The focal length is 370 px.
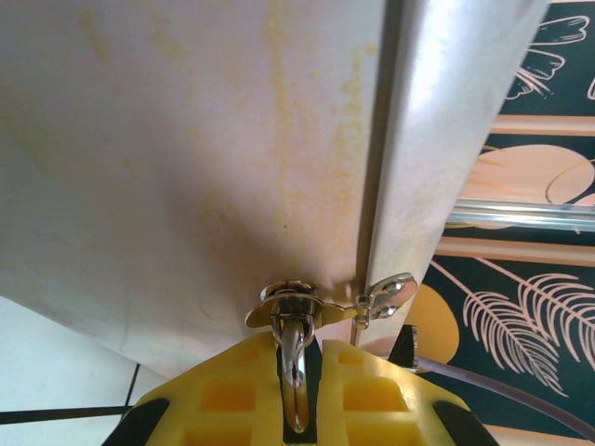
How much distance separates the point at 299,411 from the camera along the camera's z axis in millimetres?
71

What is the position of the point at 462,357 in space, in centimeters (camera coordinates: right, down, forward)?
(31.1, 24.7, 68.1)

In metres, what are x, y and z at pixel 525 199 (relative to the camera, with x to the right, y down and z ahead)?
(0.469, -0.053, 0.744)

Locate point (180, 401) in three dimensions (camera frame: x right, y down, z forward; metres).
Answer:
(-0.020, 0.031, 0.064)

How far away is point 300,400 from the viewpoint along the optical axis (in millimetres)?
71

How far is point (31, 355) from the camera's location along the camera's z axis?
132mm

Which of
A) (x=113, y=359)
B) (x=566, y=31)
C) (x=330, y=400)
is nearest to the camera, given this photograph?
(x=330, y=400)

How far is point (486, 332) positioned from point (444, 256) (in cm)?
16.3

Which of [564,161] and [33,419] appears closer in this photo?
[33,419]

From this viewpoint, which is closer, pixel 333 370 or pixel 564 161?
pixel 333 370

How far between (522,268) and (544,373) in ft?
0.64

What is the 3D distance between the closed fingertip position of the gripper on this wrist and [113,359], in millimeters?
128

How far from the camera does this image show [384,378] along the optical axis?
0.235 ft

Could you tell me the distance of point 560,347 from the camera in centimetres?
66.5

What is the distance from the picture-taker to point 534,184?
2.281ft

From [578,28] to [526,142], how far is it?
206mm

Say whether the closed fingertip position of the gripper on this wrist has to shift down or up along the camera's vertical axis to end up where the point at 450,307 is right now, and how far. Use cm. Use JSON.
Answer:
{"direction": "down", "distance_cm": 12.8}

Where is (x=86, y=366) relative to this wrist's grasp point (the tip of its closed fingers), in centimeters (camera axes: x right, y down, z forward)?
(-9.4, 2.8, 6.7)

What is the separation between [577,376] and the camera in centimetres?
64.2

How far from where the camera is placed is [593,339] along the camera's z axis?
2.177ft

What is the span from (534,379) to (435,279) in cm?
23.8

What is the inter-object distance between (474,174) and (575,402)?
0.43m

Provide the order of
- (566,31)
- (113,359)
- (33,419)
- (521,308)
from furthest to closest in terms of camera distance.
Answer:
(521,308) → (566,31) → (113,359) → (33,419)

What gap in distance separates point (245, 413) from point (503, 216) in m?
0.84

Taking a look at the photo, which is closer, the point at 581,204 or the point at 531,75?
the point at 531,75

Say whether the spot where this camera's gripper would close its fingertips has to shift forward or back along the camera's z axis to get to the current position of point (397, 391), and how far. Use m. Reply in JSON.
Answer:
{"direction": "back", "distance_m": 0.025}

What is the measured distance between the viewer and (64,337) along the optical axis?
0.480 ft
